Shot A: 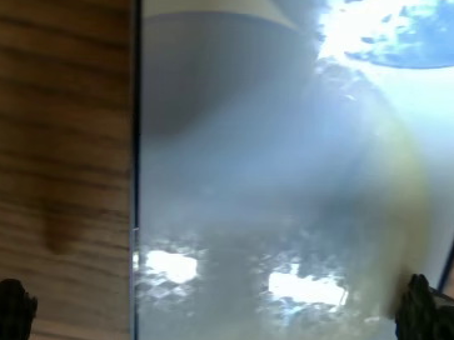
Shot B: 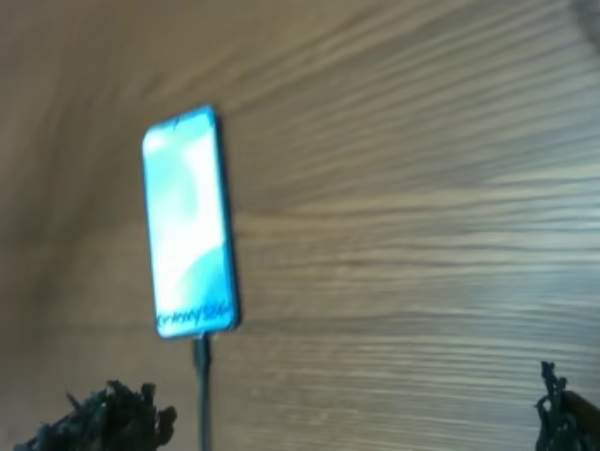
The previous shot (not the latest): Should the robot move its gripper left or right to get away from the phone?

Left

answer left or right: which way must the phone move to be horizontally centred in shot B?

Right

